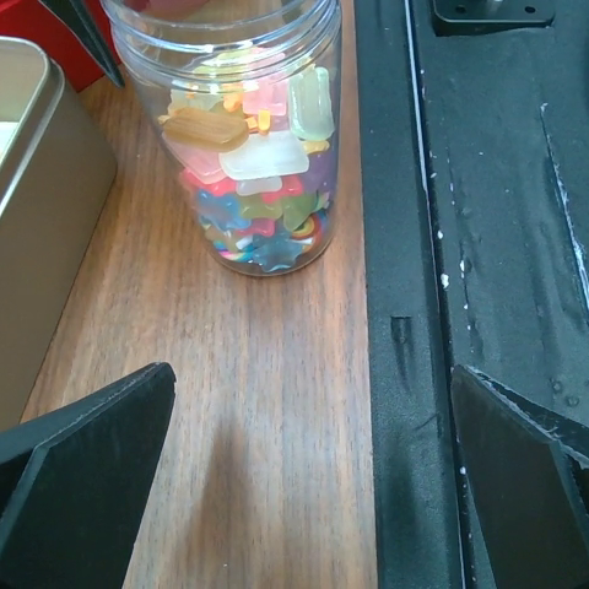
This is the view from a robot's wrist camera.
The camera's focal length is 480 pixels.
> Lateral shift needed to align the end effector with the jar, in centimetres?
left by 1.9
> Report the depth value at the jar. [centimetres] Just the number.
12.7
